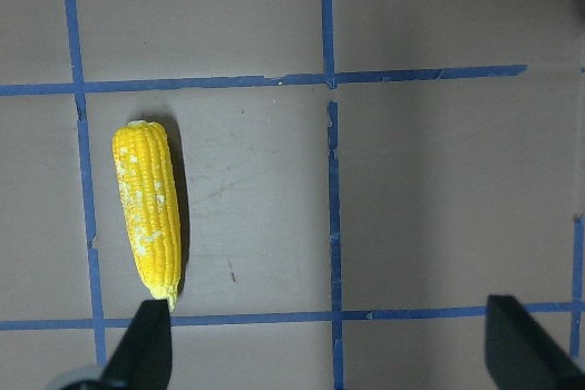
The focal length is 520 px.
Question: am i left of the corn @ x=146, y=213
Write 1 for yes and 0 for no.
Answer: 0

Question: What is the distance between the camera and the corn @ x=146, y=213? Roughly is fine. Answer in a sentence.
Answer: The camera's distance to the corn @ x=146, y=213 comes out to 46 centimeters.

